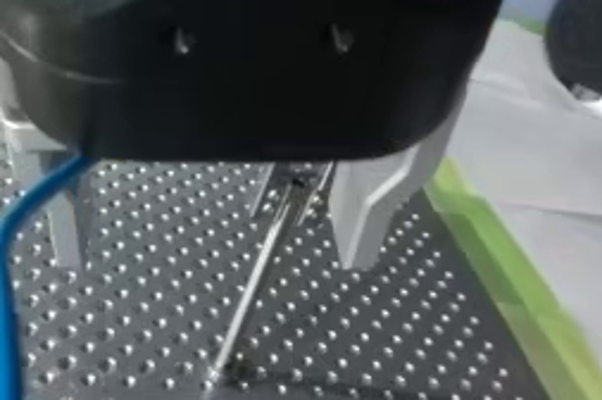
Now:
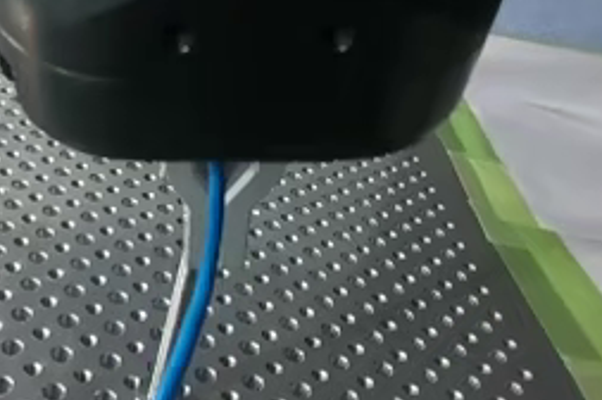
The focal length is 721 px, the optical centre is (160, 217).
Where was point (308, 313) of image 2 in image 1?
[313, 285]
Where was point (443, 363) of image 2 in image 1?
[415, 316]
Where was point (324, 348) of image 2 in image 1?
[330, 313]
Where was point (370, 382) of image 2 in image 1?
[365, 337]
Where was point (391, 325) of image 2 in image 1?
[374, 289]
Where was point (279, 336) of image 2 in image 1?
[296, 307]
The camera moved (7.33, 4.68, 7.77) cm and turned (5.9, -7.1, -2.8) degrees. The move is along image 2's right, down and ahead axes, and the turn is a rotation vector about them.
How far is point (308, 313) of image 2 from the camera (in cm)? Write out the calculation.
Same point in image 1: (313, 285)
Lens distortion: small
Without the rotation = (313, 285) rotated by (-5.9, 7.1, 2.8) degrees = (407, 375)
Parallax in x = 407 − 308 = 99 px
Pixels from centre = 407 − 160 = 247 px
Depth = (focal length × move right − pixels from centre × move ahead) / parallax = (721 × 7.33 − 247 × 7.77) / 99 = (5284.93 − 1919.19) / 99 = 3365.74 / 99 = 34.0 cm
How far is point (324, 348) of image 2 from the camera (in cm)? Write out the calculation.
Same point in image 1: (330, 313)
Lens distortion: small
Without the rotation = (330, 313) rotated by (-5.9, 7.1, 2.8) degrees = (425, 406)
Parallax in x = 425 − 324 = 101 px
Pixels from centre = 425 − 160 = 265 px
Depth = (focal length × move right − pixels from centre × move ahead) / parallax = (721 × 7.33 − 265 × 7.77) / 101 = (5284.93 − 2059.05) / 101 = 3225.88 / 101 = 31.9 cm
